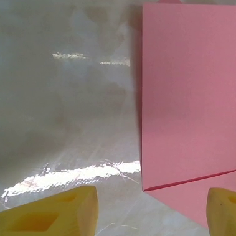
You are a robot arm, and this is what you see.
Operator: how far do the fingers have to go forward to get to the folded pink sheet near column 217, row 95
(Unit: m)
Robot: 0.054 metres
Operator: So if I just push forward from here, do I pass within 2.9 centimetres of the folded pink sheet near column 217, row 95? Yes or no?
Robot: no
